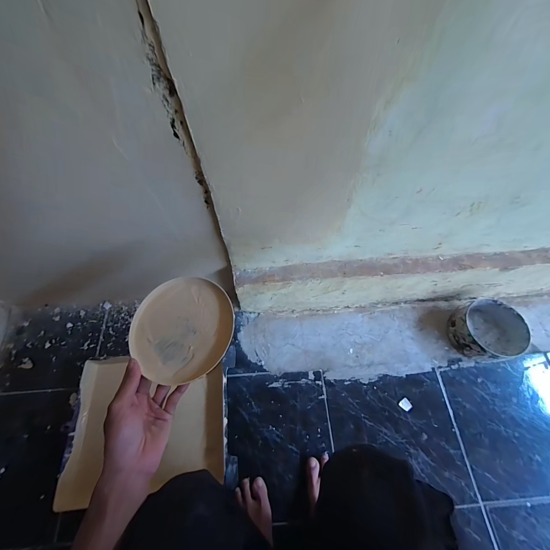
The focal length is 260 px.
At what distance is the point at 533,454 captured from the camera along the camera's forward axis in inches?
23.03

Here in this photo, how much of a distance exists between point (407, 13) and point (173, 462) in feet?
2.460

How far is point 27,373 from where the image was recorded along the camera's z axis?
0.669 metres

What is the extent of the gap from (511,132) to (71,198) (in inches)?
47.64

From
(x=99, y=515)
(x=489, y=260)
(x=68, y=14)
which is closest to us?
(x=68, y=14)

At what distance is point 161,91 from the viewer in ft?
0.926

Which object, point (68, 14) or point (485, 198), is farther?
point (485, 198)

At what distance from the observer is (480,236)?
0.563 metres

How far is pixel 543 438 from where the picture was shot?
600 mm

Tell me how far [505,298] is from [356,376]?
0.506 meters

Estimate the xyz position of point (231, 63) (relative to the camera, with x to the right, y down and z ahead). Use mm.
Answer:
(-41, -199, 244)

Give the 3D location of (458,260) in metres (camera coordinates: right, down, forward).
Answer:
(0.436, -0.035, 0.617)

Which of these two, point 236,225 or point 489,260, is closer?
point 236,225

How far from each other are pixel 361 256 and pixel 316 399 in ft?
1.212

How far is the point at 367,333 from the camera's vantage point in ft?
2.366

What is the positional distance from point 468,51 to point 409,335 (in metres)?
0.626

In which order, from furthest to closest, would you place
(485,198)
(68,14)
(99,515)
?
(485,198) → (99,515) → (68,14)

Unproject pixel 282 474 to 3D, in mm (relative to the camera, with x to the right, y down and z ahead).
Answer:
(16, 447, 579)

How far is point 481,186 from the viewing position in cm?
42.2

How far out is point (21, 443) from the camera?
1.976 feet

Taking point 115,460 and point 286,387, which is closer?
point 115,460

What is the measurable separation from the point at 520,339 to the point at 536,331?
0.129m

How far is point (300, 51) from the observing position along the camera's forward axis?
0.241 metres
